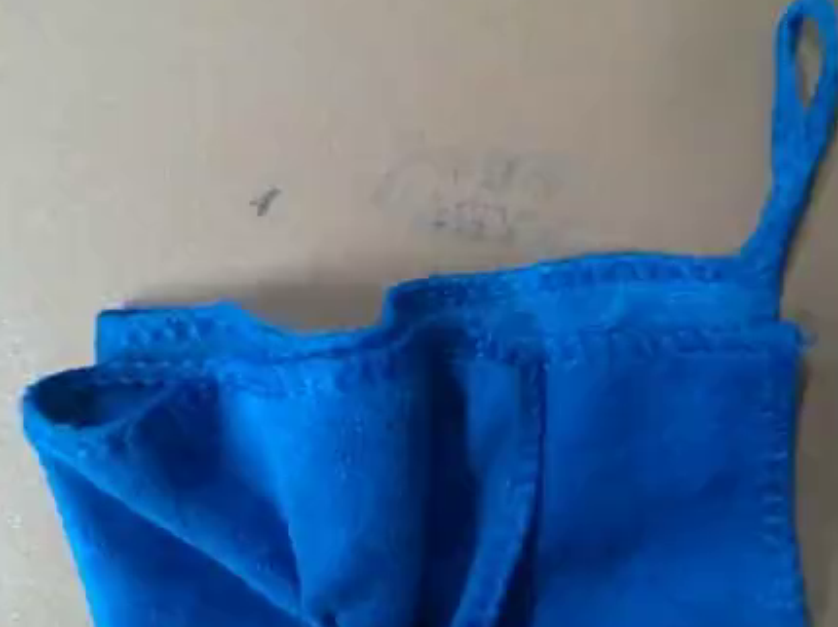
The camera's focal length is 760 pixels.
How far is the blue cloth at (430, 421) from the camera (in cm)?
14.0
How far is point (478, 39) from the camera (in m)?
0.136
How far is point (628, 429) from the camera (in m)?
0.143
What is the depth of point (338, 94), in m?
0.137
